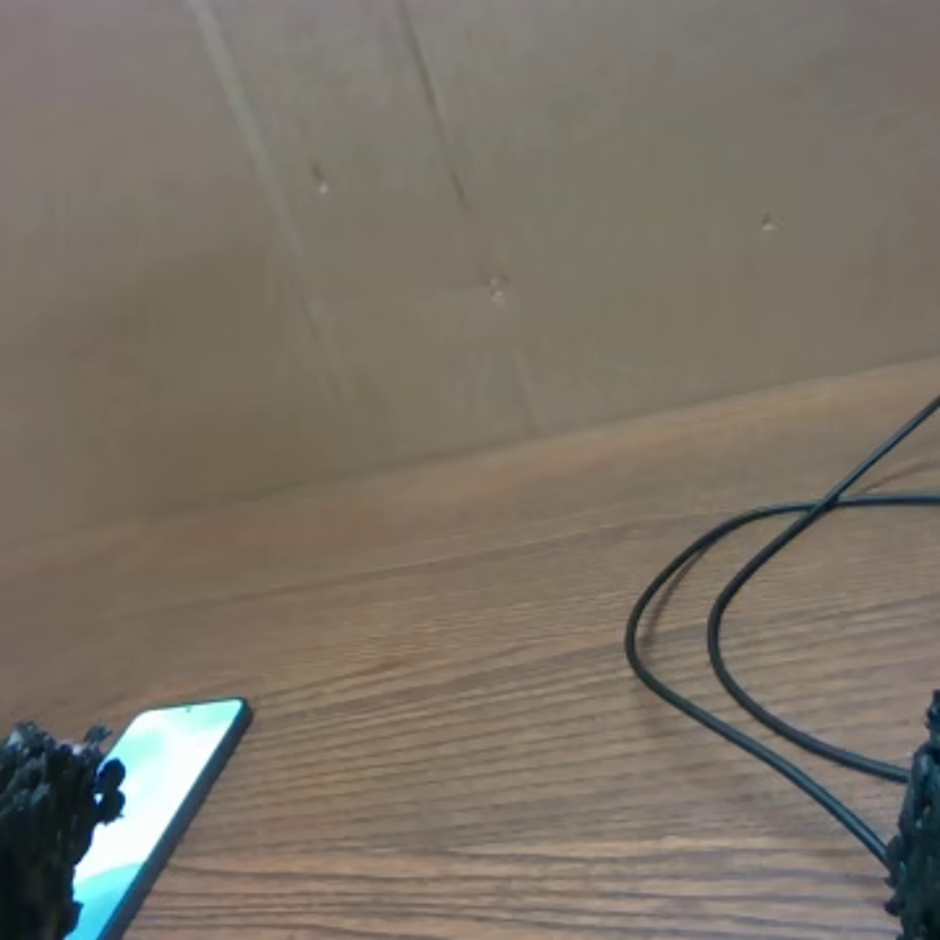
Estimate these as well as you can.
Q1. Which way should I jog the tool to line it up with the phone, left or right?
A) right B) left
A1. B) left

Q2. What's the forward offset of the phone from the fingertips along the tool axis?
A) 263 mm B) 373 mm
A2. A) 263 mm

